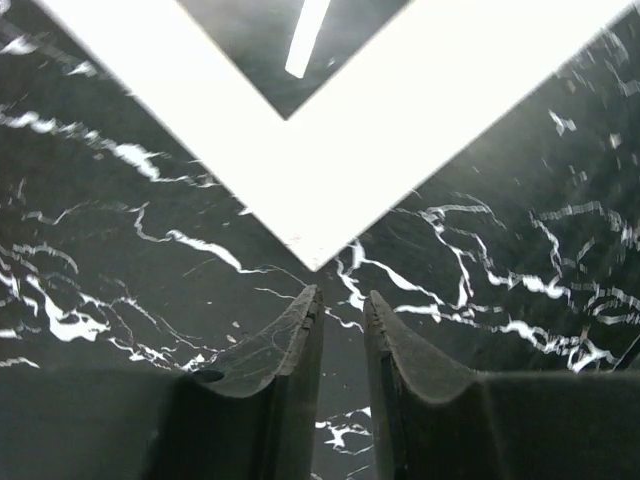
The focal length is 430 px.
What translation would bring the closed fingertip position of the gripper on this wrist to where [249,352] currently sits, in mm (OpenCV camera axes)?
(-22, 4, -59)

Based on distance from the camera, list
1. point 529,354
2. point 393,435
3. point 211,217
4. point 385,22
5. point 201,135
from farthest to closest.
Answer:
point 529,354, point 211,217, point 201,135, point 385,22, point 393,435

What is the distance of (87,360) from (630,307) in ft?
1.213

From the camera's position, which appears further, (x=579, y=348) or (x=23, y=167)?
(x=579, y=348)

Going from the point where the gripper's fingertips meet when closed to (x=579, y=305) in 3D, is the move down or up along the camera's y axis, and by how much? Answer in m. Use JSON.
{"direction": "down", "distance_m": 0.024}

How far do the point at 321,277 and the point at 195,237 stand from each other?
81 mm

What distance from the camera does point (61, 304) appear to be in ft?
0.952

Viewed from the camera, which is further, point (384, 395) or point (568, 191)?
point (568, 191)

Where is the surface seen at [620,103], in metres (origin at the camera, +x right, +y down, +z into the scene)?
(0.170, -0.077, 0.232)

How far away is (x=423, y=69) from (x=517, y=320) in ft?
0.566

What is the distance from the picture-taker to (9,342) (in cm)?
30.1

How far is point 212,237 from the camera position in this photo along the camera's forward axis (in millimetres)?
270

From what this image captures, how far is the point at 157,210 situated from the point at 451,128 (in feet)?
0.584

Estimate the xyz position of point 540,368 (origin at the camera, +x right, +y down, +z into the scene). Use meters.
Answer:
(0.155, 0.090, 0.292)

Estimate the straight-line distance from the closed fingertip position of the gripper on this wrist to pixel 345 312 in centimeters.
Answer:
13.8

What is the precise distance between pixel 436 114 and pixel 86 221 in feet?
0.708

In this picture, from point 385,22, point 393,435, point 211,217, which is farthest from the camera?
point 211,217

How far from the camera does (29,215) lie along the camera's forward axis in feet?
0.887

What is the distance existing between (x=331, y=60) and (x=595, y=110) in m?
0.152

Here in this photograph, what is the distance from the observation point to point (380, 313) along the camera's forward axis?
123mm

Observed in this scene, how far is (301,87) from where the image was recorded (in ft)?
0.758

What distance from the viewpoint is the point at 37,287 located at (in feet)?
0.940

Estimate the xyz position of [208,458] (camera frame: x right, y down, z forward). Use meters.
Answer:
(-0.012, 0.024, 0.048)

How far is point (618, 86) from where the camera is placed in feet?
0.753

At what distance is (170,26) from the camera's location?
0.733 feet

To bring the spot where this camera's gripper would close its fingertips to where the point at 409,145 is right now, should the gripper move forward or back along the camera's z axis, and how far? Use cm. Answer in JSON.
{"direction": "forward", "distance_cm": 8.8}
